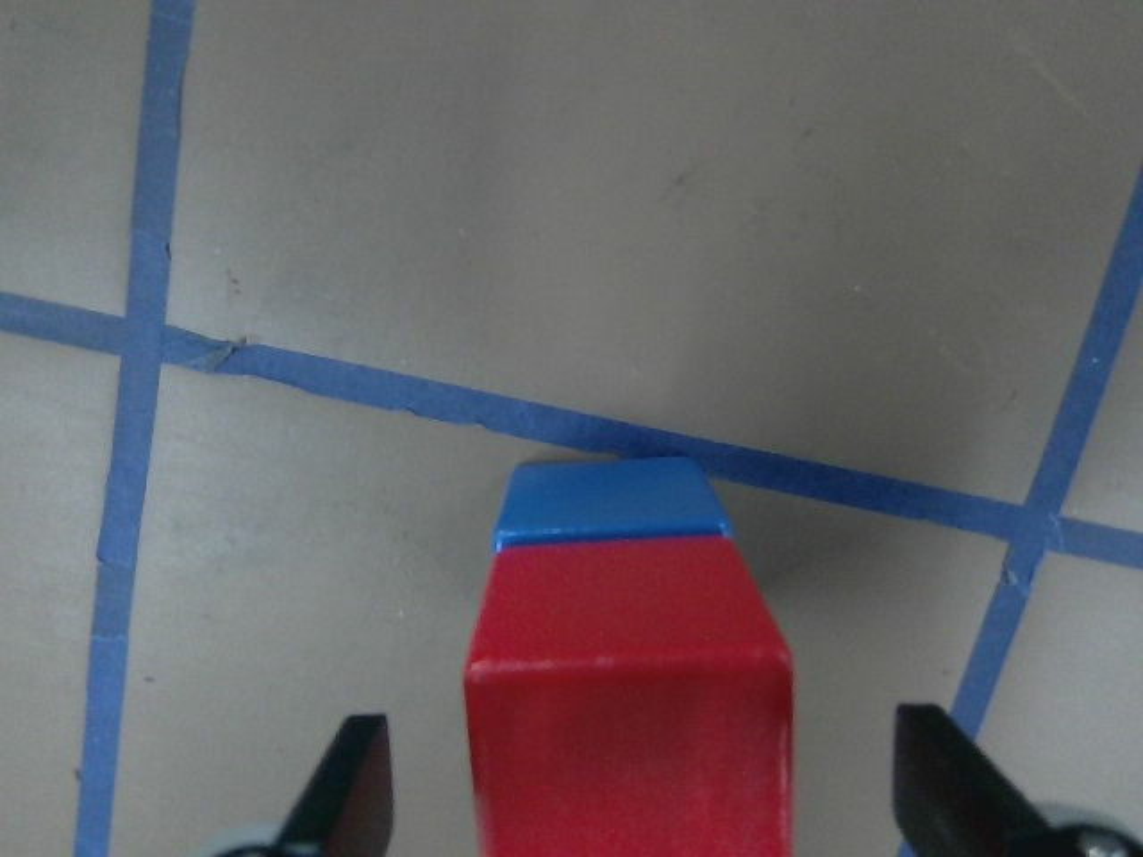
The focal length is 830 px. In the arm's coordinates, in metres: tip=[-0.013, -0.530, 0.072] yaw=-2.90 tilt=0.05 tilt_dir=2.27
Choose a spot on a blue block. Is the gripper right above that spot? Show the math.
Blue block: at (640, 499)
Spot straight below the gripper: (636, 727)
Error right in the picture ≈ 0.004 m
Error up in the picture ≈ 0.038 m
Picture right, in the arm's axes = (cos(yaw), sin(yaw)) = (cos(-2.90), sin(-2.90)) = (-0.971, -0.239)
Picture up, in the arm's axes = (-sin(yaw), cos(yaw)) = (0.239, -0.971)
Move = error right × picture right + error up × picture up = 0.004 × (-0.971, -0.239) + 0.038 × (0.239, -0.971) = (0.005, -0.038) m
New position = tip + move = (-0.013, -0.530) + (0.005, -0.038) = (-0.008, -0.568) m
Length of the move = √(0.005² + (-0.038)²) = 0.038 m
Lined up (within 0.02 m)? 0.038 ≥ 0.02, so no
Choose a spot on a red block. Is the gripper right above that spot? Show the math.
Red block: at (629, 677)
Spot straight below the gripper: (636, 727)
Error right in the picture ≈ -0.003 m
Error up in the picture ≈ 0.024 m
Picture right, in the arm's axes = (cos(yaw), sin(yaw)) = (cos(-2.90), sin(-2.90)) = (-0.971, -0.239)
Picture up, in the arm's axes = (-sin(yaw), cos(yaw)) = (0.239, -0.971)
Move = error right × picture right + error up × picture up = -0.003 × (-0.971, -0.239) + 0.024 × (0.239, -0.971) = (0.009, -0.023) m
New position = tip + move = (-0.013, -0.530) + (0.009, -0.023) = (-0.004, -0.553) m
Length of the move = √(0.009² + (-0.023)²) = 0.025 m
Lined up (within 0.02 m)? 0.025 ≥ 0.02, so no
